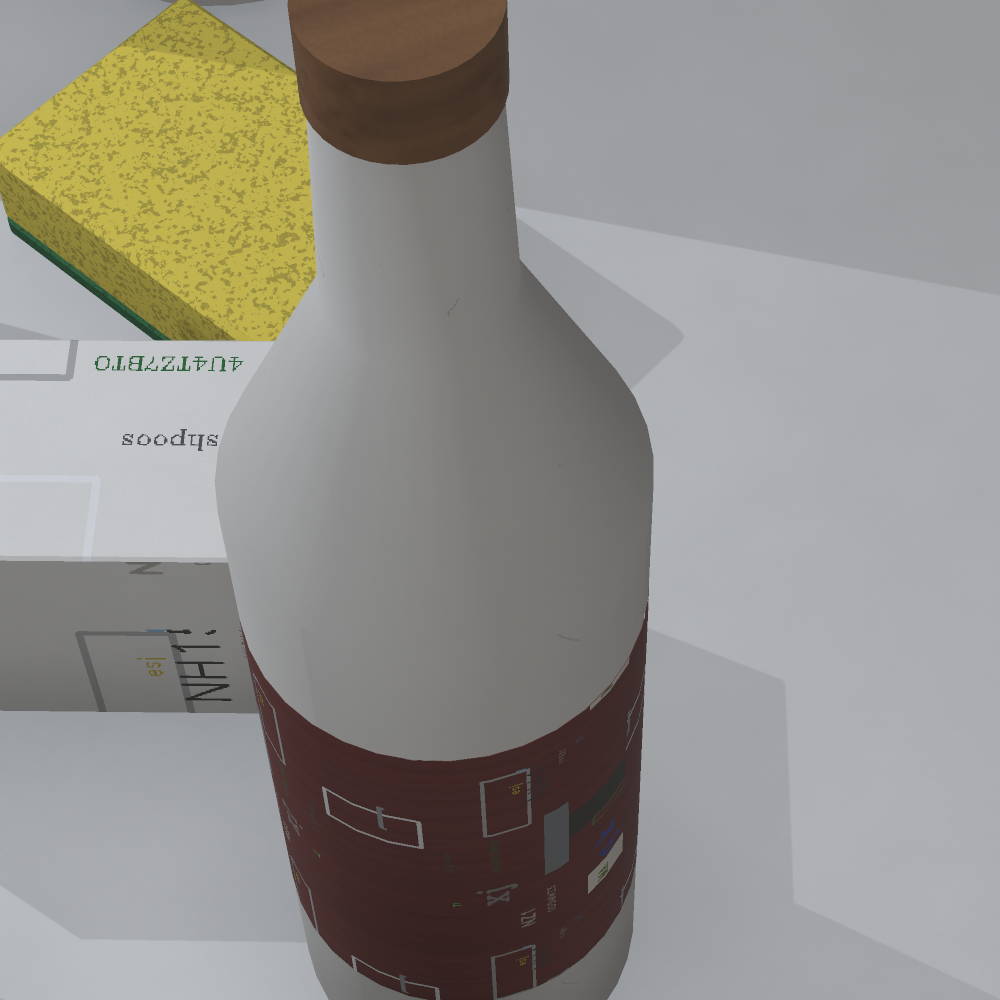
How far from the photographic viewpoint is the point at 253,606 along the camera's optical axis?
0.45 meters

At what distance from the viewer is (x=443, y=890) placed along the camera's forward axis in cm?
51.0

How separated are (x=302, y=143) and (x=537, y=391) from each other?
11.61 inches

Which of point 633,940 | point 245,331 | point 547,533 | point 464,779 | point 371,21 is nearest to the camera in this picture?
point 371,21

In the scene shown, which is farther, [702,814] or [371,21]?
[702,814]

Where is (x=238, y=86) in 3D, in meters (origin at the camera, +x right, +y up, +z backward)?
(-0.070, 0.111, -0.707)

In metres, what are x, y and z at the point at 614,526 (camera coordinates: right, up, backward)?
(0.019, -0.004, -0.440)

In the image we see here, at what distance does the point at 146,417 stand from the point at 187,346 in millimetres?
22

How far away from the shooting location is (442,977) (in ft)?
1.79

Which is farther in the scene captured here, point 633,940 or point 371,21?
point 633,940

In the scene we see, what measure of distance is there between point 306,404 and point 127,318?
0.30 metres

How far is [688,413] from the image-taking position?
0.69 meters

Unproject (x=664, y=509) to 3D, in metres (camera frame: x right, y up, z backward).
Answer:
(0.042, -0.002, -0.672)

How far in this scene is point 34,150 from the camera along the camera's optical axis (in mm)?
697

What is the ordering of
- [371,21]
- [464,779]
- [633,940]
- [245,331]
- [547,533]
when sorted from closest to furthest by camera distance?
1. [371,21]
2. [547,533]
3. [464,779]
4. [633,940]
5. [245,331]

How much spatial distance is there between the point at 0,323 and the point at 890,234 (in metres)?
0.24

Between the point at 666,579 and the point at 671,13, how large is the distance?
0.19 m

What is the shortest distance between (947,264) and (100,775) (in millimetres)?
265

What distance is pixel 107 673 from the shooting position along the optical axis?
626mm

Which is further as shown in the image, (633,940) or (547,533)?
(633,940)

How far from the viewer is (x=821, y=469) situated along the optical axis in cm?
67.7

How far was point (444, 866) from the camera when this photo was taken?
1.645 feet

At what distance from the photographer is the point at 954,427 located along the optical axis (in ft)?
2.24
